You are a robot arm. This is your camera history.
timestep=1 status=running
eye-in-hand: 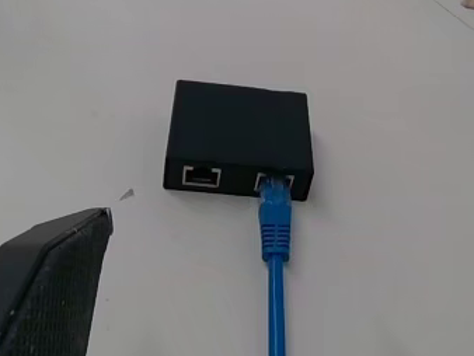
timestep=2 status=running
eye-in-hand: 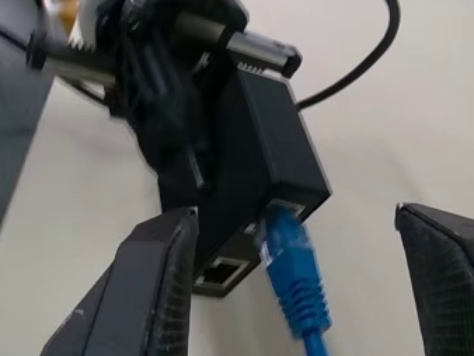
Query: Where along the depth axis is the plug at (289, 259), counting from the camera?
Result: 5.4 in
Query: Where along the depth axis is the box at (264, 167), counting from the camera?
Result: 5.7 in
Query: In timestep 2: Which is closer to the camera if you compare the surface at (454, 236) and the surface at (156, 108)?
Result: the surface at (454, 236)
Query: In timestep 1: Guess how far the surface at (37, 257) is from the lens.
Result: 2.9 in
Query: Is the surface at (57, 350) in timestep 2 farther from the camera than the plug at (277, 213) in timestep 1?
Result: no
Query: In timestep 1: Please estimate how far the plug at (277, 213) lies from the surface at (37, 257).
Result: 5.1 in
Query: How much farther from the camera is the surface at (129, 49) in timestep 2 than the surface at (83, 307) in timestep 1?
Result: 4.4 in
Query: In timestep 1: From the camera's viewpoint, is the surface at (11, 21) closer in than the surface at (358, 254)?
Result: no
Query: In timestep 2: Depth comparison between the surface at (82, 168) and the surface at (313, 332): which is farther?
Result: the surface at (82, 168)
